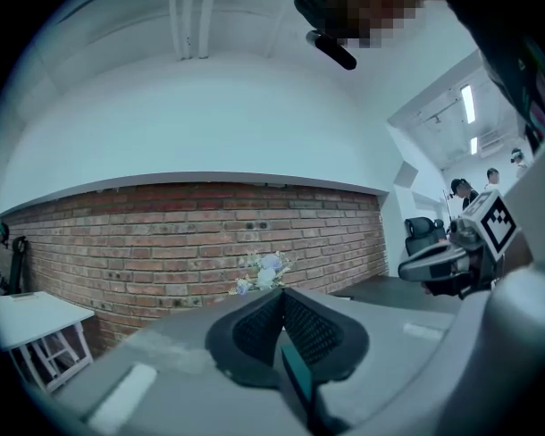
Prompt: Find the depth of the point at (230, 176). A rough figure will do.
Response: The point at (230, 176) sits about 60 centimeters away.

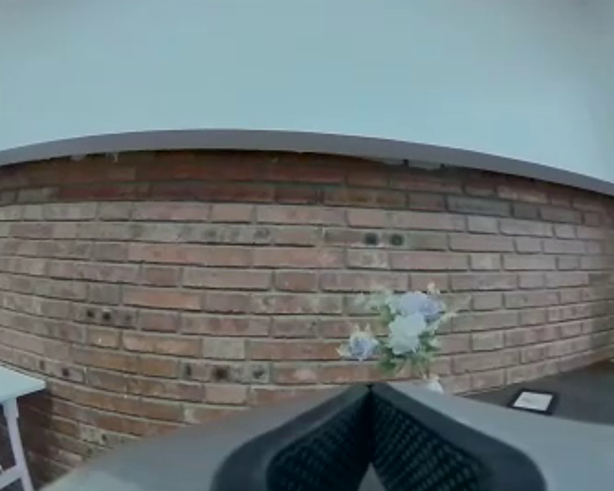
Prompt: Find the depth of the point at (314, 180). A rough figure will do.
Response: The point at (314, 180) sits about 73 centimeters away.

